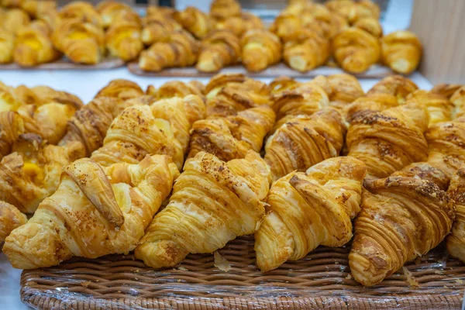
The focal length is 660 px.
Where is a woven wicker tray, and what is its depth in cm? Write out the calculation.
Location: (263, 74)
Edge pixels: (128, 67), (390, 72)
Size in the image = √((390 − 128)² + (72 − 67)²) = 262 px
Real size ≈ 39.9 cm
Depth = focal length × real size / size in the image = 660 × 39.9 / 262 = 100.5 cm
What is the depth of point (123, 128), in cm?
56.8
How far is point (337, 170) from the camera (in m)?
0.547
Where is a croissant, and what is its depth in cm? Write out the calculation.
Location: (93, 212)
Edge pixels: (8, 257), (175, 167)
Size in the image = √((175 − 8)² + (257 − 167)²) = 190 px
Real size ≈ 14.5 cm
Depth = focal length × real size / size in the image = 660 × 14.5 / 190 = 50.4 cm
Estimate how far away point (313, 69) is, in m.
1.010
